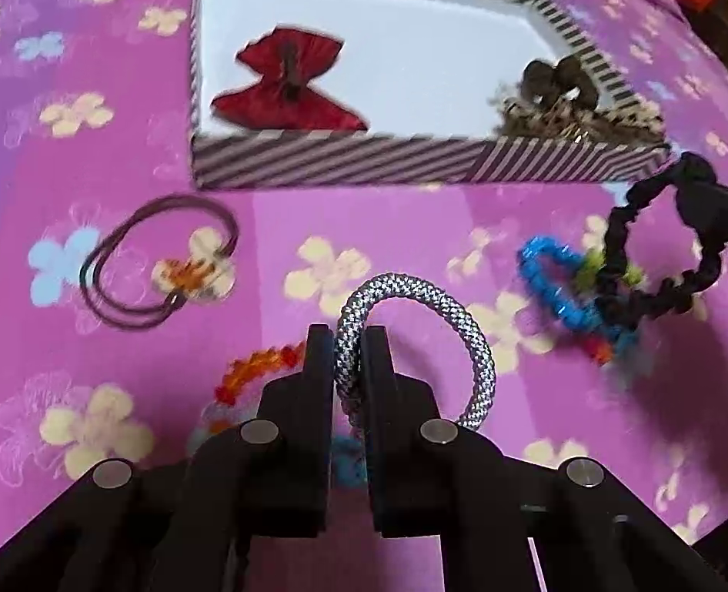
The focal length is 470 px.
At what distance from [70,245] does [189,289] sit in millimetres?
64

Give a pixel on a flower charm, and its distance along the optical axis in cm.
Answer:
[165,269], 18.9 cm

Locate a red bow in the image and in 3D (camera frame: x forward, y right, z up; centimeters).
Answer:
(292, 81), at (23.8, -3.9, 11.6)

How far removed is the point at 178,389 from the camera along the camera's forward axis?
0.567ft

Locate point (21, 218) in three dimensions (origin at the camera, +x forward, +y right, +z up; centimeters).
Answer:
(18.4, -16.6, 3.2)

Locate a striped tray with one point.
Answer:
[411, 166]

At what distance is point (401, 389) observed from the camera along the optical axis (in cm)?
9.9

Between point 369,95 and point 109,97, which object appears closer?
point 109,97

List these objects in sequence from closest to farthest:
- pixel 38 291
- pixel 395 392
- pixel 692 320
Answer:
1. pixel 395 392
2. pixel 38 291
3. pixel 692 320

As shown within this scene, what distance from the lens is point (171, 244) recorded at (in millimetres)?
201

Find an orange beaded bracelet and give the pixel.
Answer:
[257, 369]

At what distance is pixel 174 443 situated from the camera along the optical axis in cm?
16.3

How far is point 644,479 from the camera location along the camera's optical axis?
0.200 metres

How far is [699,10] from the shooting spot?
2.873 ft

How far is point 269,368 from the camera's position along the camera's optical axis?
18.5 centimetres

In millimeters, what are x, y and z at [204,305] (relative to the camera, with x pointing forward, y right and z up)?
(192, -67, -5)

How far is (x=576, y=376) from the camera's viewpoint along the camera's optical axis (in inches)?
8.69

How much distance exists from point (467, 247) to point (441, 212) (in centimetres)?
2.4

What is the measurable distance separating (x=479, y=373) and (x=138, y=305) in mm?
137

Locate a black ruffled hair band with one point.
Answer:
[657, 249]

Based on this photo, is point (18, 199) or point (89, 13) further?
point (89, 13)

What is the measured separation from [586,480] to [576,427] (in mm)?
156

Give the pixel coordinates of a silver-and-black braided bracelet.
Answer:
(426,334)
